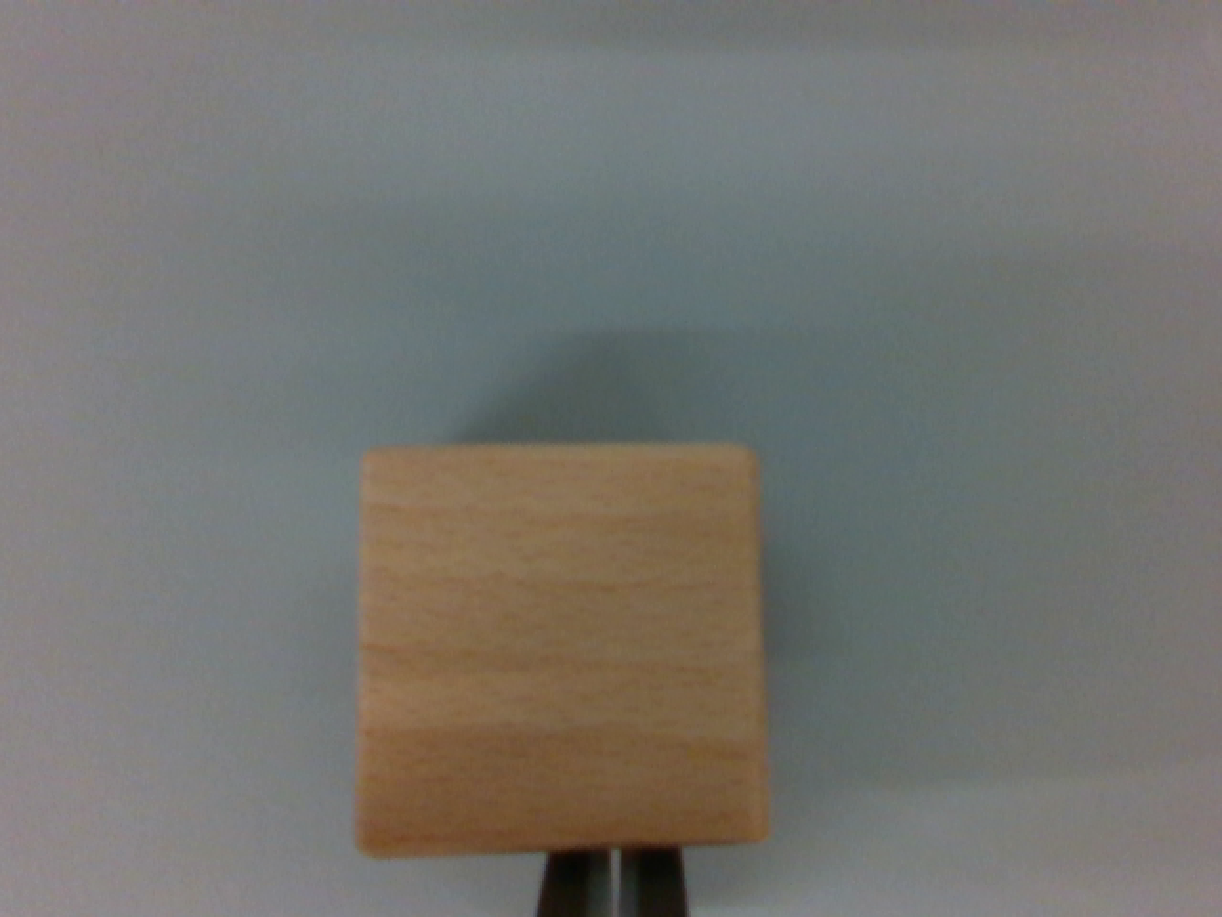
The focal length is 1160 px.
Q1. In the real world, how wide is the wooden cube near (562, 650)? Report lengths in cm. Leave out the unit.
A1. 3.9

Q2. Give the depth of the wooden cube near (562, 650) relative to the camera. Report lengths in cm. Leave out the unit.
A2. 11.4

